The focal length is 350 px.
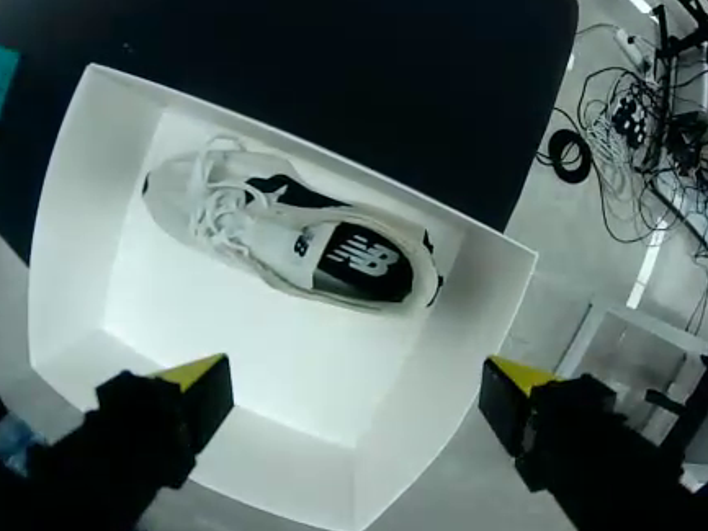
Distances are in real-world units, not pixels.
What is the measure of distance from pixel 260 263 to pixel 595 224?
1.328 metres

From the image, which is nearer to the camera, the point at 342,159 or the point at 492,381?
the point at 492,381

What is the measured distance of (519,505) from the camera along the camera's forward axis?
138.9 centimetres

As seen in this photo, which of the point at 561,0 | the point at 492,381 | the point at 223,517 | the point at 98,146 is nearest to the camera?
the point at 492,381

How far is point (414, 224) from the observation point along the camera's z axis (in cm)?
34.1

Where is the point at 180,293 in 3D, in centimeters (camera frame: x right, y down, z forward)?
(-19.7, 3.4, 35.7)

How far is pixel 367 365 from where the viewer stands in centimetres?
37.7

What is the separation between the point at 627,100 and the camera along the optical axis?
0.960m

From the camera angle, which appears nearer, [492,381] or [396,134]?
[492,381]

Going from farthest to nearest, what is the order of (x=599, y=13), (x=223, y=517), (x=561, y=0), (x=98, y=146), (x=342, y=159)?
(x=223, y=517) > (x=599, y=13) > (x=561, y=0) > (x=98, y=146) > (x=342, y=159)

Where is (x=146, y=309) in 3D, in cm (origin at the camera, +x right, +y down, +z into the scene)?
(-25.0, 5.7, 36.1)

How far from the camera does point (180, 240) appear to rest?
28.9cm

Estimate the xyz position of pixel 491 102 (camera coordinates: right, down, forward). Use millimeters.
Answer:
(149, -174, 320)

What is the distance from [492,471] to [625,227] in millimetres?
1230

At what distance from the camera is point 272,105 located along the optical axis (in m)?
0.322

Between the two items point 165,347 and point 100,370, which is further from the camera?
point 165,347

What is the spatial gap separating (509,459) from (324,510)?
1429mm

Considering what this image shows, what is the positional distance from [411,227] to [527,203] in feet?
3.110

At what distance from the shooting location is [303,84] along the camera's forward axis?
31.8cm

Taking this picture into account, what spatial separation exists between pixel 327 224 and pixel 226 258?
0.306ft

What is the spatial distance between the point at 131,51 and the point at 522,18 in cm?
48.9

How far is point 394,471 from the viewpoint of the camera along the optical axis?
0.938 ft

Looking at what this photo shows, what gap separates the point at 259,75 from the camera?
1.036 ft
